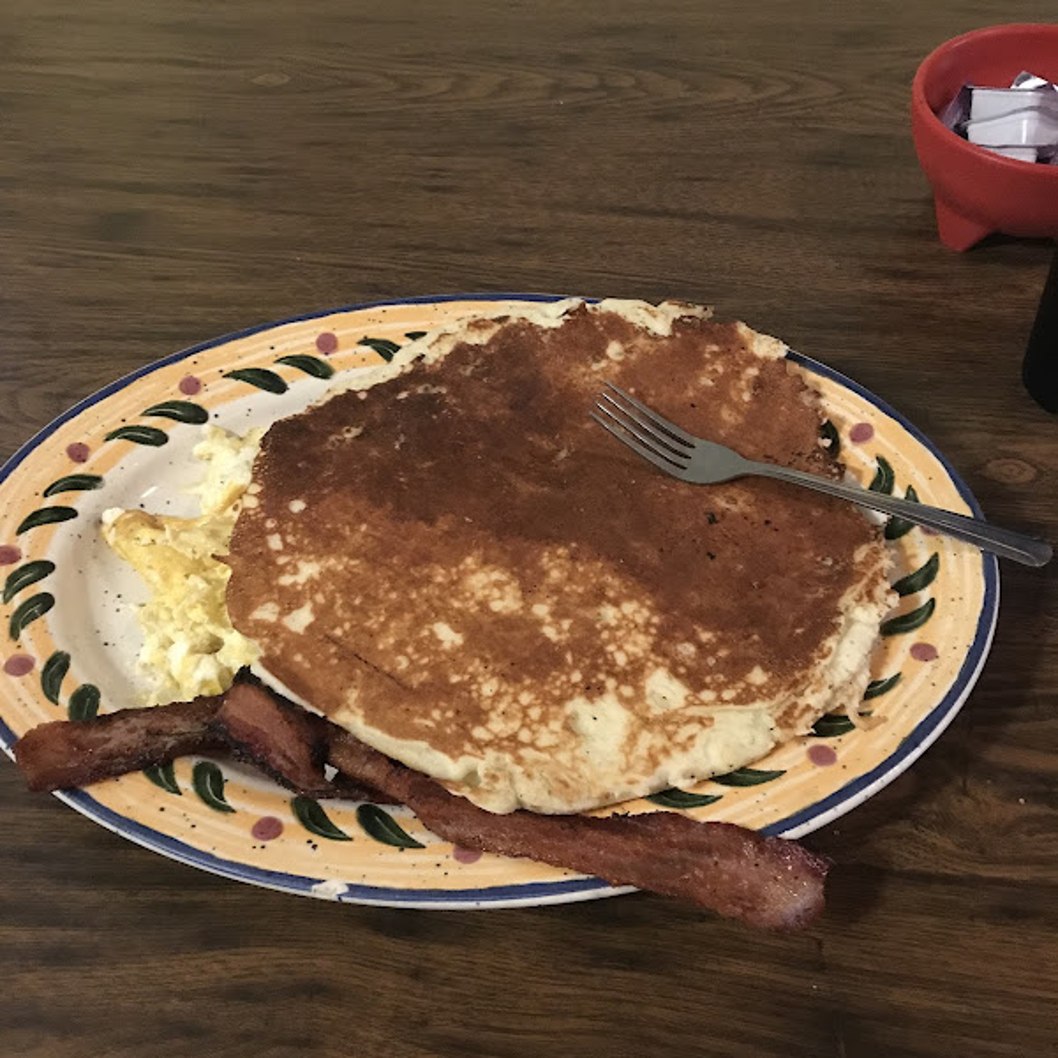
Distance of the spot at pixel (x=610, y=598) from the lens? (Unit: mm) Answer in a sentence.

It's about 631 mm away.

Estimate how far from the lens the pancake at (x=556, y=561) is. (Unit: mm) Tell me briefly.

Around 642 mm.

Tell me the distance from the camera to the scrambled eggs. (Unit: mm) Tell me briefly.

Roughly 662 mm.

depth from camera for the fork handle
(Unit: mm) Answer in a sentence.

Its depth is about 638 mm.

